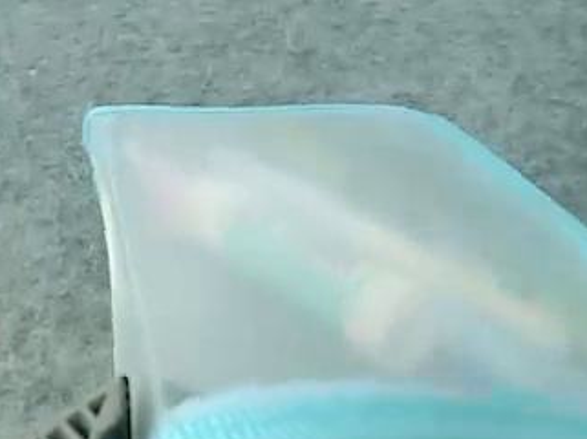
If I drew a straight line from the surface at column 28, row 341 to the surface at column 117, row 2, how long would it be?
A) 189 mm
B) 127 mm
A
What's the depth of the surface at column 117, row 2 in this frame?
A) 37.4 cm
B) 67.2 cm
A
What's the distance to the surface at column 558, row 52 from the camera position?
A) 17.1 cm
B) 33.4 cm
B
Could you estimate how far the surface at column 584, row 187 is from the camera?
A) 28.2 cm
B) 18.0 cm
A
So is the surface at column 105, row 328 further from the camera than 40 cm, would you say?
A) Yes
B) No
B
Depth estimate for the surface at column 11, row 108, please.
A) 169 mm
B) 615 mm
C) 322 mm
C
